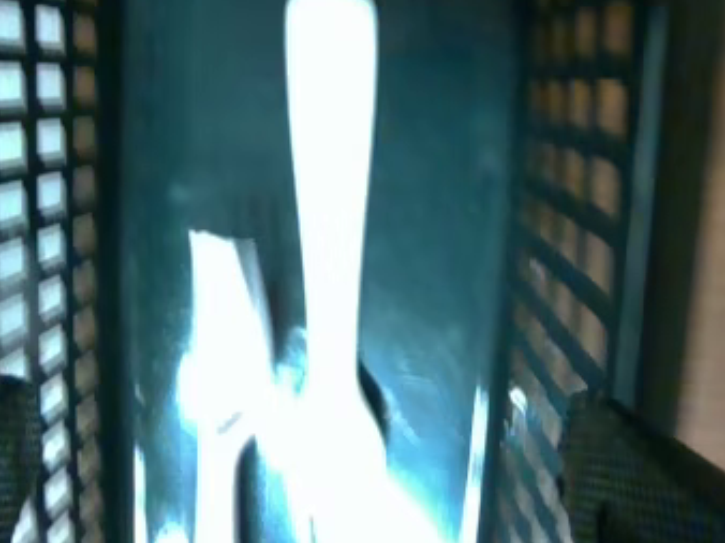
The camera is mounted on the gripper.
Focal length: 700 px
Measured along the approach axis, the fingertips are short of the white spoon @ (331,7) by 10.3 cm.
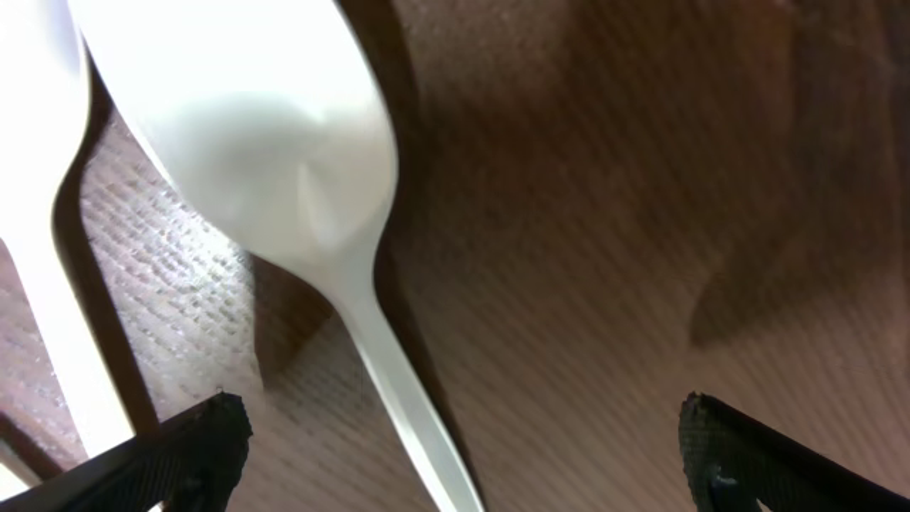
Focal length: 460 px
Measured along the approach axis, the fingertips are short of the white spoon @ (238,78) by 0.8 cm.
